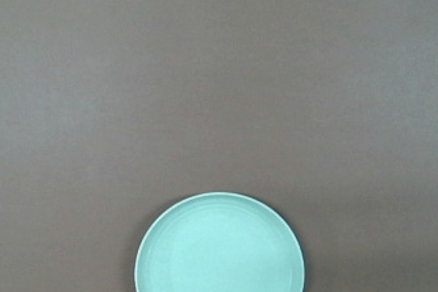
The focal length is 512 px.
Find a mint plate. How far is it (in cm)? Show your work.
Location: (219, 274)
Opposite edges: (134, 274), (305, 274)
Size in the image = 305 - 134 = 171 px
Actual size ≈ 20.2 cm
Depth = focal length * actual size / size in the image = 512 * 20.2 / 171 = 60.5 cm
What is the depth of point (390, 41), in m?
0.585
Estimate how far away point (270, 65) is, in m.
0.593
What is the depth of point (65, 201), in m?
0.622
